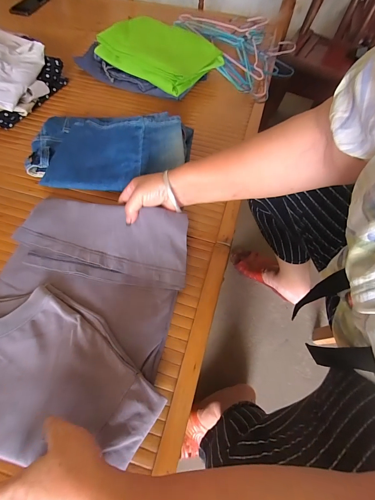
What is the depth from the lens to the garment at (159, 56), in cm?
65.5
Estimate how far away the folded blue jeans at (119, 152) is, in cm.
51.6
